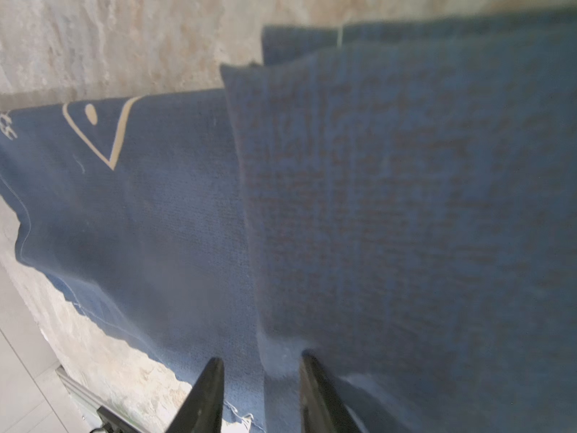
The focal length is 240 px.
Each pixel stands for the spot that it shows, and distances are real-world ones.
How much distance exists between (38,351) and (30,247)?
0.538 metres

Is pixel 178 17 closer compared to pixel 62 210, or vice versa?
pixel 178 17

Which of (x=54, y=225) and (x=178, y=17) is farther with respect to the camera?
(x=54, y=225)

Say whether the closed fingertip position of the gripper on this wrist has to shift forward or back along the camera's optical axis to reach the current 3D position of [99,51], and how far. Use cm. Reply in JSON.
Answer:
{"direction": "forward", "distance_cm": 3.7}

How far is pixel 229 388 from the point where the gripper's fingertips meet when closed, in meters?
0.109

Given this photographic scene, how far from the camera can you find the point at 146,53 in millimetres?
118

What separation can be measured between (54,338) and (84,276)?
466 millimetres

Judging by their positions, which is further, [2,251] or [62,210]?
[2,251]

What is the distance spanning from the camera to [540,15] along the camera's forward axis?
0.069m

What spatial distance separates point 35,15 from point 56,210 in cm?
13.0

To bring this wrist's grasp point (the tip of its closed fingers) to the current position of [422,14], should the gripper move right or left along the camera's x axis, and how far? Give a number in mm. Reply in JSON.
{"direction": "right", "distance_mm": 48}

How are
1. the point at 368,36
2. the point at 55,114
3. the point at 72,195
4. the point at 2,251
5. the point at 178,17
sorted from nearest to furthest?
the point at 368,36, the point at 178,17, the point at 55,114, the point at 72,195, the point at 2,251

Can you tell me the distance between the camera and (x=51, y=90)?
0.161 metres

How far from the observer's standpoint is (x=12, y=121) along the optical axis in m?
0.164

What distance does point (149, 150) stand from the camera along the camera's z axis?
124mm

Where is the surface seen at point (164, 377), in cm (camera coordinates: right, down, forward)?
(-14.4, 17.4, 26.1)

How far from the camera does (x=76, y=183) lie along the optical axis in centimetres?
16.2

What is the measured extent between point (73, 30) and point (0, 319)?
685mm

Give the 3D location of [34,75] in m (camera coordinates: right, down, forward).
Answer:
(-0.190, -0.098, 0.164)

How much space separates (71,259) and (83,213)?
1.80 inches

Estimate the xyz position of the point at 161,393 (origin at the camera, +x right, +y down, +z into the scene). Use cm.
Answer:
(-16.0, 20.7, 28.4)

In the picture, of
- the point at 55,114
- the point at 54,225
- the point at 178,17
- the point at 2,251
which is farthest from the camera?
the point at 2,251

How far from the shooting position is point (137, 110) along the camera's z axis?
0.120m

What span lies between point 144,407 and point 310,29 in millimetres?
474

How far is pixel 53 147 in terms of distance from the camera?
0.516 ft

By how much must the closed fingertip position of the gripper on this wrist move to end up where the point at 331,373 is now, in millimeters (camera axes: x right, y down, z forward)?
(28, 12, 17)

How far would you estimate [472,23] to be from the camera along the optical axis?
73 millimetres
